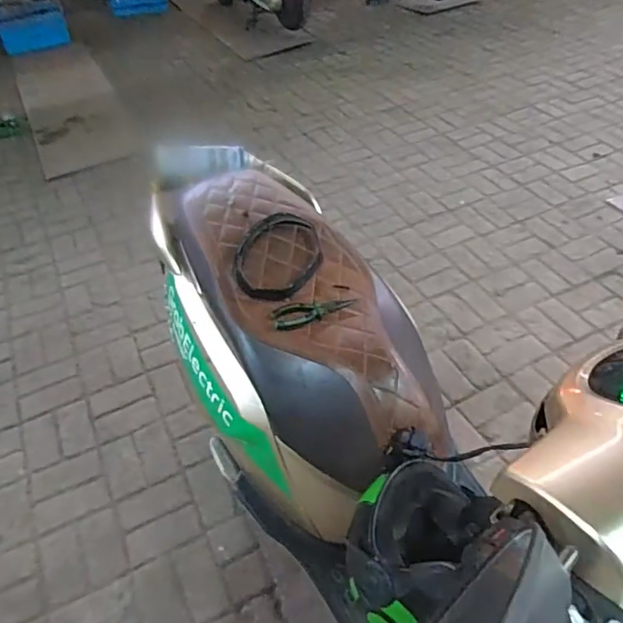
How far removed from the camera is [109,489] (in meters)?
1.574

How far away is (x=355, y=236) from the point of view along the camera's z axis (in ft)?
7.671

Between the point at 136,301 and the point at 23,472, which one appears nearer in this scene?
the point at 23,472

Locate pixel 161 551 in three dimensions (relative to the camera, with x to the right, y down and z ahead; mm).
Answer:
(-414, 661, 1443)

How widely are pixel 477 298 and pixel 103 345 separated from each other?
1442 millimetres

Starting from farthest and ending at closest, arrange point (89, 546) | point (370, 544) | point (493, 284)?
point (493, 284)
point (89, 546)
point (370, 544)

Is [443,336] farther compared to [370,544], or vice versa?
[443,336]

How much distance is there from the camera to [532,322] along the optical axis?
6.246 feet

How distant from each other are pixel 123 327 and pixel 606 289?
1893 millimetres

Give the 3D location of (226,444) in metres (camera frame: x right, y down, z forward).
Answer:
(-0.186, 0.292, 1.151)

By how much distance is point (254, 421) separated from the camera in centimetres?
96.5

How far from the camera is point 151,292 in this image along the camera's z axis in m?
2.240

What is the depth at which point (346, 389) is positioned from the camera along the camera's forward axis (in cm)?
84.5

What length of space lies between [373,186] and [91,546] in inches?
77.18

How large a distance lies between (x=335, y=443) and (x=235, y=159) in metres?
0.702

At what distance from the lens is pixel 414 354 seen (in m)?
1.020

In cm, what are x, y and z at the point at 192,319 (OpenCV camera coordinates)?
(-24.3, 1.6, 106.6)

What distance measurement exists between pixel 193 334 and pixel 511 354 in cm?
122.3

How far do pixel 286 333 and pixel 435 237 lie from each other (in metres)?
1.579

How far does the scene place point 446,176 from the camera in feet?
8.813

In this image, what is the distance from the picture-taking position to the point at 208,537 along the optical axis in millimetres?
1475

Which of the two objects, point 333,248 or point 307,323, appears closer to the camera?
point 307,323

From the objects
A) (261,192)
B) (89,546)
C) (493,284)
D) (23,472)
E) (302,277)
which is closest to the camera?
(302,277)
